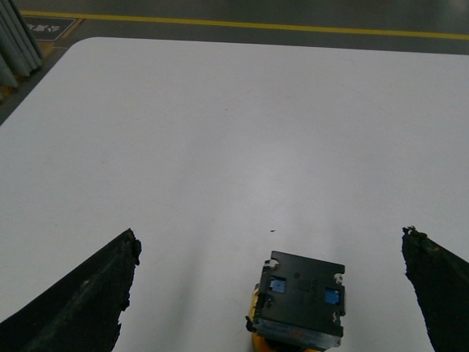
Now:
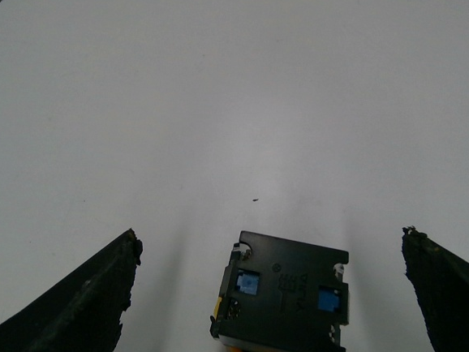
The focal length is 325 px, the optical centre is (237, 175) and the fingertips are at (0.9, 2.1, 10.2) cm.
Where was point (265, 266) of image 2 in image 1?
[289, 274]
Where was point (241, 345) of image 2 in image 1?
[272, 330]
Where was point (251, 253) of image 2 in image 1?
[279, 266]
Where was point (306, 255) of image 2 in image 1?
[316, 267]
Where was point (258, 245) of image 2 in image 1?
[284, 260]
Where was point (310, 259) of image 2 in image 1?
[319, 269]
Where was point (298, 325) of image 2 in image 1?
[312, 313]
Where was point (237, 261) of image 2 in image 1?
[269, 271]
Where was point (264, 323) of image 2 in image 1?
[289, 311]
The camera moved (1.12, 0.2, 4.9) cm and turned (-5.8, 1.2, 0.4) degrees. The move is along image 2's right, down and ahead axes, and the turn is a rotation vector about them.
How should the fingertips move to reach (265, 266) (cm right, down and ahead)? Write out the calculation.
In image 1: (289, 274)
Lens distortion: small
With the camera's turn undone = (289, 274) rotated by (5.8, -1.2, -0.4) degrees = (281, 238)
Disparity in y = 238 − 266 = -28 px
Pixels from centre = 238 − 175 = 63 px
Depth = (focal length × move down − pixels from centre × move ahead) ÷ disparity = (325 × 0.2 − 63 × 4.9) ÷ (-28) = (65 − 308.7) ÷ (-28) = -243.7 ÷ (-28) = 8.7 cm
Right of the camera = (x − centre x) × depth ÷ focal length = (265 − 237) × 8.7 ÷ 325 = 0.7 cm
Down from the camera = (y − centre y) × depth ÷ focal length = (266 − 175) × 8.7 ÷ 325 = 2.4 cm
Offset = (right, down, depth) − fingertips = (0.7, 2.4, 8.7) − (0.9, 2.1, 10.2) = (-0.2, 0.3, -1.5) cm
Would closing now pinch that exact spot? yes
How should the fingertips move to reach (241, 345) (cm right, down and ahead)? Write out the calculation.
In image 1: (272, 330)
Lens distortion: small
With the camera's turn undone = (272, 330) rotated by (5.8, -1.2, -0.4) degrees = (265, 291)
Disparity in y = 291 − 345 = -54 px
Pixels from centre = 291 − 175 = 116 px
Depth = (focal length × move down − pixels from centre × move ahead) ÷ disparity = (325 × 0.2 − 116 × 4.9) ÷ (-54) = (65 − 568.4) ÷ (-54) = -503.4 ÷ (-54) = 9.3 cm
Right of the camera = (x − centre x) × depth ÷ focal length = (241 − 237) × 9.3 ÷ 325 = 0.1 cm
Down from the camera = (y − centre y) × depth ÷ focal length = (345 − 175) × 9.3 ÷ 325 = 4.9 cm
Offset = (right, down, depth) − fingertips = (0.1, 4.9, 9.3) − (0.9, 2.1, 10.2) = (-0.8, 2.8, -0.9) cm
Would closing now pinch that exact spot? no
